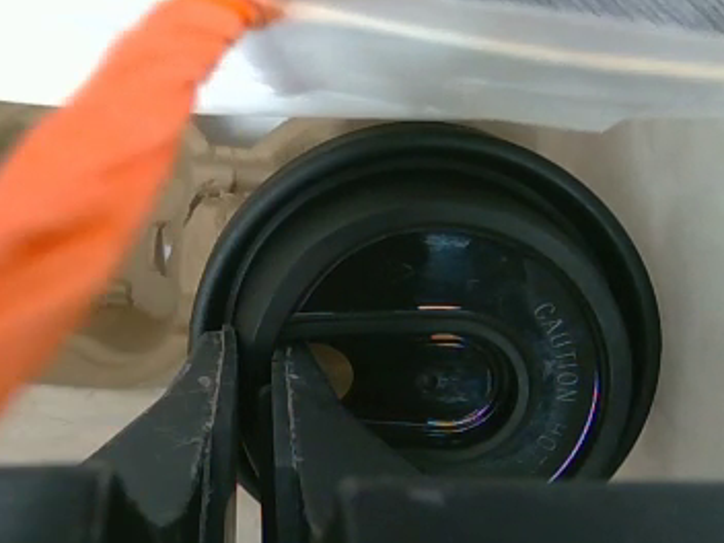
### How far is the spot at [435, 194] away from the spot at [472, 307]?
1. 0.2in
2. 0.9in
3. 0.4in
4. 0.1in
2. 0.9in

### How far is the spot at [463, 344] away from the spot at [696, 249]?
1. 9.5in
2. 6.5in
2. 6.5in

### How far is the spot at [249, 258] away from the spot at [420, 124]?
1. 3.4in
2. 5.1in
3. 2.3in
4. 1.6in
4. 1.6in

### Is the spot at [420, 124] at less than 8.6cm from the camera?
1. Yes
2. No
2. No

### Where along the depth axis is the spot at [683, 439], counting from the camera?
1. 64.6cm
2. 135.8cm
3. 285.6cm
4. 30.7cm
4. 30.7cm

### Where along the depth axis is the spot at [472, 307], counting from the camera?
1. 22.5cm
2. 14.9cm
2. 14.9cm

